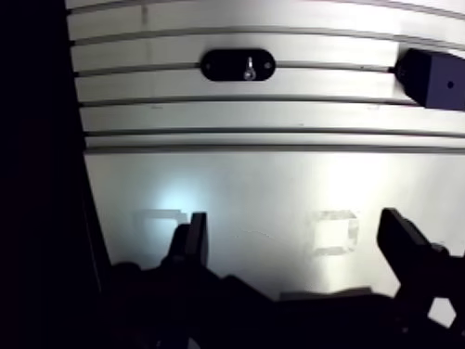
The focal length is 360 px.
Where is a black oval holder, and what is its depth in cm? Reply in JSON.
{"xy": [221, 66], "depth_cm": 47.5}
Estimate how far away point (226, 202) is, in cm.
58.2
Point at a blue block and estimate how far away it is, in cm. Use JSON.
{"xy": [435, 79], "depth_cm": 41.0}
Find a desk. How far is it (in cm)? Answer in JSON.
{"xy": [304, 186], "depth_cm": 56.4}
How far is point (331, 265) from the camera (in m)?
0.640
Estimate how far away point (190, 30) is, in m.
0.470
